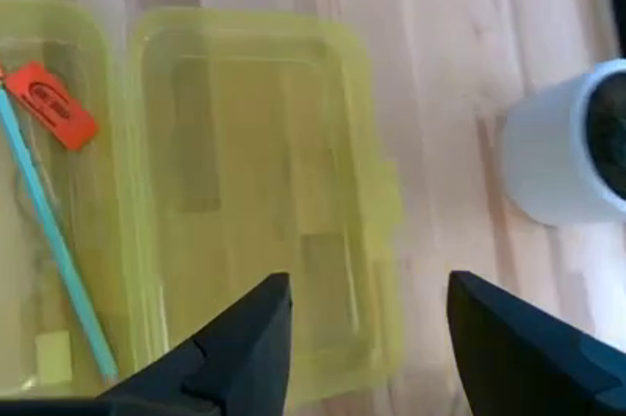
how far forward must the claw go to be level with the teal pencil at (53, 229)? around 14.4cm
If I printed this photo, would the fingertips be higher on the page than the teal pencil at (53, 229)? nope
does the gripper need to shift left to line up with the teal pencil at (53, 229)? yep
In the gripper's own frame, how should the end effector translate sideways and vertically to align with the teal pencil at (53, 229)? left by 14.9cm and down by 4.6cm
